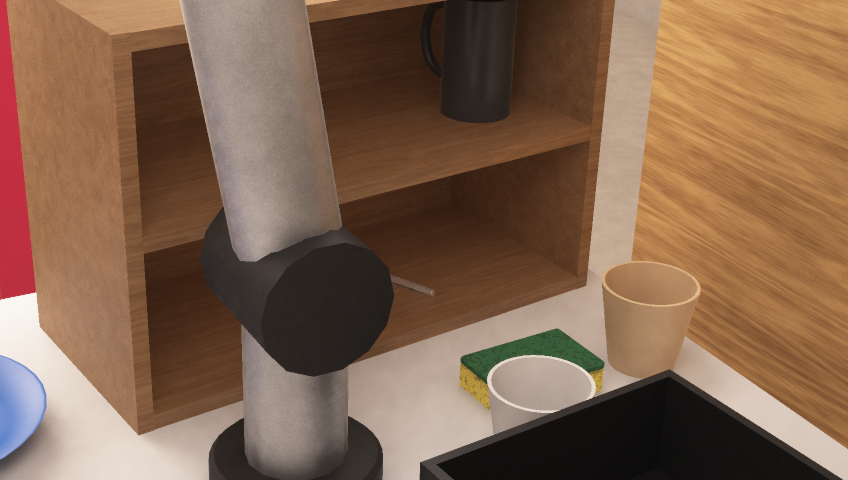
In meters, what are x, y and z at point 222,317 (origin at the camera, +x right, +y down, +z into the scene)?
(-0.179, 0.069, 1.179)

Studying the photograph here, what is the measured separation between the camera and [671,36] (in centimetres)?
148.7

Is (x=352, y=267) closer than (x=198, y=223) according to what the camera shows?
Yes

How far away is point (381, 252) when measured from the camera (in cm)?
130.8

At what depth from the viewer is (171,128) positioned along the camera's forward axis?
1.166m

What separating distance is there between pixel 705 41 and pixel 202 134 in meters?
0.585

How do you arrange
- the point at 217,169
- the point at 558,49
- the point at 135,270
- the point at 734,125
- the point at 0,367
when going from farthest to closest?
the point at 734,125, the point at 558,49, the point at 0,367, the point at 135,270, the point at 217,169

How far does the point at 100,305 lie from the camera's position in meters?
1.036

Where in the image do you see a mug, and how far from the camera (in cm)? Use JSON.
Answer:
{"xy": [473, 57], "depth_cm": 117.9}

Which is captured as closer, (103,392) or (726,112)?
(103,392)

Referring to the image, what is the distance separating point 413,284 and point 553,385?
25.3 cm

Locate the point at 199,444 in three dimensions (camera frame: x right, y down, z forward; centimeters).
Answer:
(-17.3, 15.8, 102.6)

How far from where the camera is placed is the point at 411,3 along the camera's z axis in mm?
1035

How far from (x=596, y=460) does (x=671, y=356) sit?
19.5cm

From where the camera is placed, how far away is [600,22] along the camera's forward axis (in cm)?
116.7

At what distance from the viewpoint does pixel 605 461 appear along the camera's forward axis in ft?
3.198

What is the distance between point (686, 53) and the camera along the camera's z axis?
1470 millimetres

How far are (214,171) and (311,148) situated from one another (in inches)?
10.83
